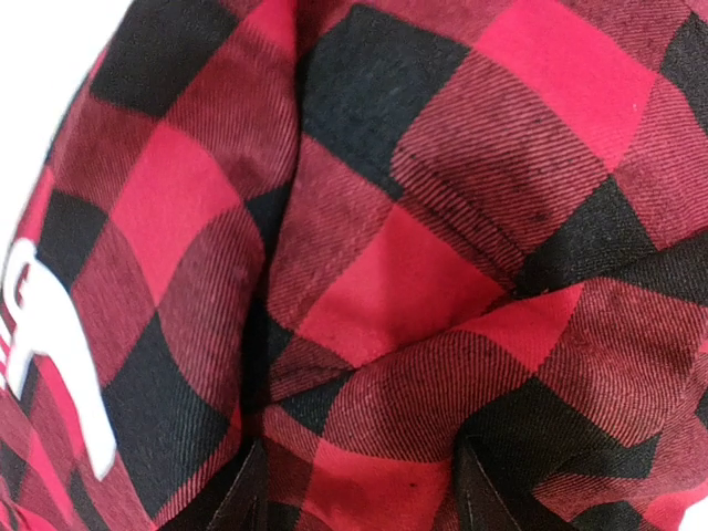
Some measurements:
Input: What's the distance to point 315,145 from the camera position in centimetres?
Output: 8.6 cm
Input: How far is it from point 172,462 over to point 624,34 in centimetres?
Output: 15.8 cm
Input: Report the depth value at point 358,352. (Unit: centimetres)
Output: 8.8 cm
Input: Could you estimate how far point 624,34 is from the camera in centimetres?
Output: 6.3 cm
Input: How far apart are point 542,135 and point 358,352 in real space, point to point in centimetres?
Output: 6.4 cm
